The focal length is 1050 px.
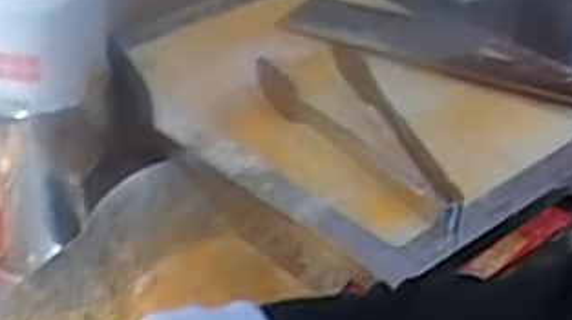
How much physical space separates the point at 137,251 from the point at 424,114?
25.9cm

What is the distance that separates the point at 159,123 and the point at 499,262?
1.002ft

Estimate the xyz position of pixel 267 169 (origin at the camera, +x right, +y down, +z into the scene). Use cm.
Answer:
(-1.4, 0.7, 78.8)

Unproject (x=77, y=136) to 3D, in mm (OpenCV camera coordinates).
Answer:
(-164, -19, 839)

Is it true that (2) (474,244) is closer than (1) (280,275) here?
Yes

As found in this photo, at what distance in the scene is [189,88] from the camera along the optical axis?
2.911 feet

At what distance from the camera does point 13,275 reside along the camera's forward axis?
87.0cm

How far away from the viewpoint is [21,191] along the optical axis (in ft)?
2.79

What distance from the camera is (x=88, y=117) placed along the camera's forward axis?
0.84 m

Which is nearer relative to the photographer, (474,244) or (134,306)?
(474,244)

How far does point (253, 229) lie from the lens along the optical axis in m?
0.88

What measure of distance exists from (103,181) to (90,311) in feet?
0.44

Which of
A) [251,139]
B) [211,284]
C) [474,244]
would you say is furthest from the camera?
[211,284]

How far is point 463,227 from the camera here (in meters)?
0.71

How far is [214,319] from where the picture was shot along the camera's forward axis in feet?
1.28

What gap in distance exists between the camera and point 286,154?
0.80 meters

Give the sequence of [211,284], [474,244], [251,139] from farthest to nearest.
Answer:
[211,284] > [251,139] > [474,244]

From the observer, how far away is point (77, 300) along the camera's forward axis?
0.78 meters

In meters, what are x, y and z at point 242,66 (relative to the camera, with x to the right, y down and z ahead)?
(-0.038, -0.080, 0.913)

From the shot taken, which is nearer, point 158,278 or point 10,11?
point 10,11

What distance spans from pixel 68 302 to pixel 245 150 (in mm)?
170

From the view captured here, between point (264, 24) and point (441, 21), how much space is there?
163 mm

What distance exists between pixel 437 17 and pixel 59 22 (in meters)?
0.37
